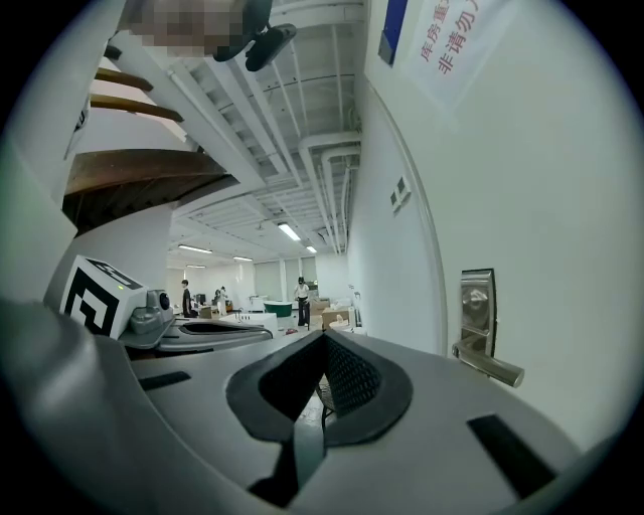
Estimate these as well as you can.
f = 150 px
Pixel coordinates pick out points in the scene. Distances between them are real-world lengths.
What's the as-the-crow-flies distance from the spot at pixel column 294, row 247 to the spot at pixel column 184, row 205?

I get 2923 mm.

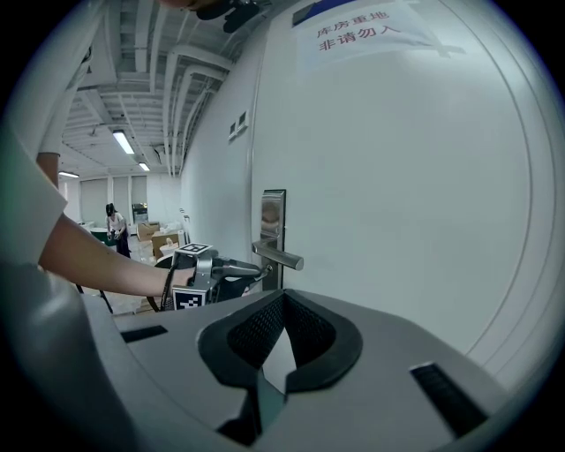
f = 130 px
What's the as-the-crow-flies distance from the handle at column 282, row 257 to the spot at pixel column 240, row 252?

I get 458 mm.

